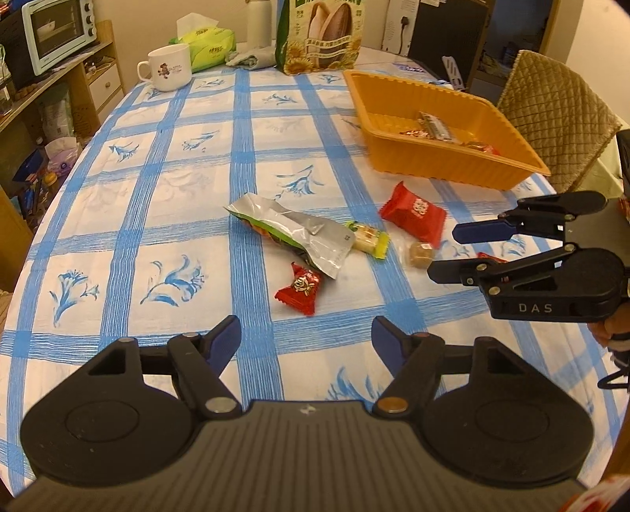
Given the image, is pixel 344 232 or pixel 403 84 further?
pixel 403 84

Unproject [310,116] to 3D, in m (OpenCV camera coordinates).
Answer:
(0.005, -0.198, 0.409)

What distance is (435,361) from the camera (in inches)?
3.04

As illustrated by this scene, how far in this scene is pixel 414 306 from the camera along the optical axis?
230 mm

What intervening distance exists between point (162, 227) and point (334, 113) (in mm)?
308

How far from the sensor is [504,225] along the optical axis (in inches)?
7.26

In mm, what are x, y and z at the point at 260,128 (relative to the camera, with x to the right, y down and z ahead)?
(-66, -168, 380)

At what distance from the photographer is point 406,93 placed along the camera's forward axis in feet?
1.339

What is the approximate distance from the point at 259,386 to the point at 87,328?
6.18 inches

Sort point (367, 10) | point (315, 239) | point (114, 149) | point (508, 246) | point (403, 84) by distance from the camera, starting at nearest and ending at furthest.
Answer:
1. point (315, 239)
2. point (508, 246)
3. point (114, 149)
4. point (403, 84)
5. point (367, 10)

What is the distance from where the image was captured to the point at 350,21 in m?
0.476

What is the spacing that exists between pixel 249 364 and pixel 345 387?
69 mm

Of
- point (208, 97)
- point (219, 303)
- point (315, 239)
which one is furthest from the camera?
point (208, 97)

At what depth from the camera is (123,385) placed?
2.33 inches

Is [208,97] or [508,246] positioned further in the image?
[208,97]

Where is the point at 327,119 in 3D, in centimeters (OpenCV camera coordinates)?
(3.0, -19.2, 40.6)

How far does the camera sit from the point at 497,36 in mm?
2623

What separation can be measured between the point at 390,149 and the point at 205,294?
236mm

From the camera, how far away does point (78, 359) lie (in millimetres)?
173

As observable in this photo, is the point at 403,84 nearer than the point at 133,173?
No

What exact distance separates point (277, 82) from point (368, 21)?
2.967ft

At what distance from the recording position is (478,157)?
278 millimetres

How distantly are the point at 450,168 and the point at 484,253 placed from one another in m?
0.112
